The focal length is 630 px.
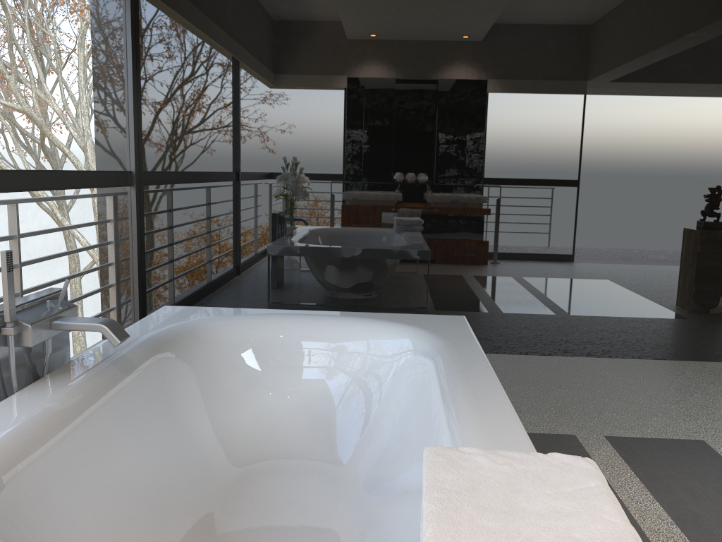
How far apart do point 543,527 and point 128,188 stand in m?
7.03

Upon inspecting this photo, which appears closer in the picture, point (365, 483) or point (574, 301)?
point (365, 483)

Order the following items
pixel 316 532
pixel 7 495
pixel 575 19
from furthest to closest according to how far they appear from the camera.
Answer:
pixel 575 19, pixel 316 532, pixel 7 495

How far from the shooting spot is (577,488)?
97 cm

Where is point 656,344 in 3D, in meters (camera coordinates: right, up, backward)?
(1.83, -0.50, -3.87)

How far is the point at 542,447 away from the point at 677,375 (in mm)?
1456

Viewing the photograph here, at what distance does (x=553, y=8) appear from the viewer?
143 inches

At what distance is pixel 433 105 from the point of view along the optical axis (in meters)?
3.73

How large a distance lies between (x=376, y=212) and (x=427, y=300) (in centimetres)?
63

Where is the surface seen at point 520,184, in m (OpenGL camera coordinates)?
(0.96, 0.48, -3.77)

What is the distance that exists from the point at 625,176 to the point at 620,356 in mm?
1115

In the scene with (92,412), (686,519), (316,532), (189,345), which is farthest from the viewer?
(189,345)

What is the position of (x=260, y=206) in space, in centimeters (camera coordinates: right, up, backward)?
(-62, 36, -386)

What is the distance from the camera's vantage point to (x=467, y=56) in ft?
12.1

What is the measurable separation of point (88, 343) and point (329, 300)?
6.55ft

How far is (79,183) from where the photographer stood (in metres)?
3.16

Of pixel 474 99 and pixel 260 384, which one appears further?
pixel 474 99

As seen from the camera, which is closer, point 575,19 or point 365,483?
point 365,483

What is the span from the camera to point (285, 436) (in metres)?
2.43

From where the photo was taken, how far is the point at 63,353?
6.57 feet

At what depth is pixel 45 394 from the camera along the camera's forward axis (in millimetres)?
1660

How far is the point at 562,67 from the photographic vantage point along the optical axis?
3.67m

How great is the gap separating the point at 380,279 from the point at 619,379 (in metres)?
1.49
